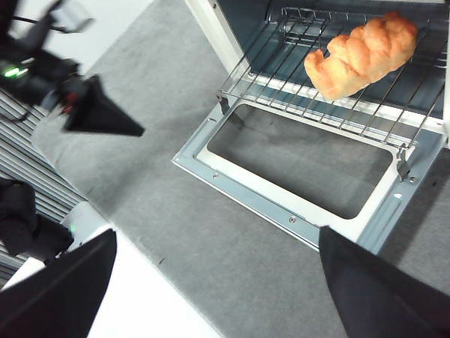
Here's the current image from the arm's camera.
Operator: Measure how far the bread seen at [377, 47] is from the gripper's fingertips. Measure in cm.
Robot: approx. 27.9 centimeters
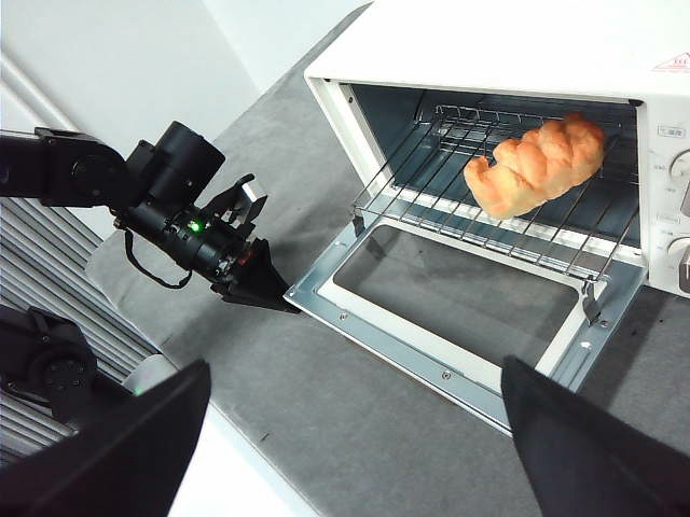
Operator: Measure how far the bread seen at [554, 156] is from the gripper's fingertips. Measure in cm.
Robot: approx. 30.4 centimeters
